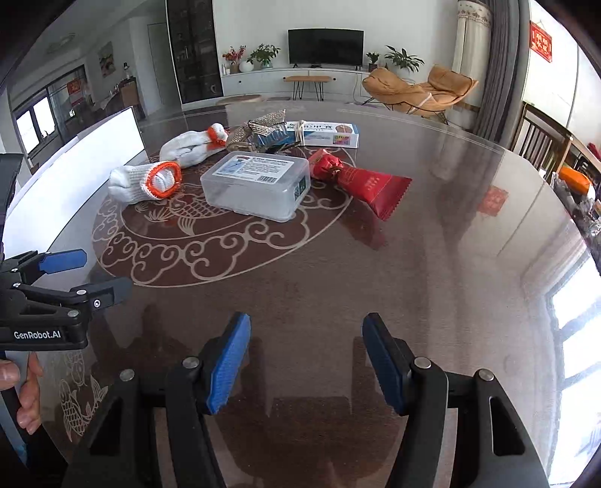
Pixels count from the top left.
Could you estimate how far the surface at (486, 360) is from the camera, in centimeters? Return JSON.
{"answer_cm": 11.4}
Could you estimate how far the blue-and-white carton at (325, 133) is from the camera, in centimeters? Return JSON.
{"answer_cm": 28.6}
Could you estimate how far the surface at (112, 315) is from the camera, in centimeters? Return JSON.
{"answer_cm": 13.8}
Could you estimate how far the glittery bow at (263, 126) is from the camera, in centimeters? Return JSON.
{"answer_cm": 23.3}
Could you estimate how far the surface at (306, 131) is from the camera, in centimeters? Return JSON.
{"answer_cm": 28.6}
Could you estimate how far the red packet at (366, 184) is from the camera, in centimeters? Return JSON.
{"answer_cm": 18.3}
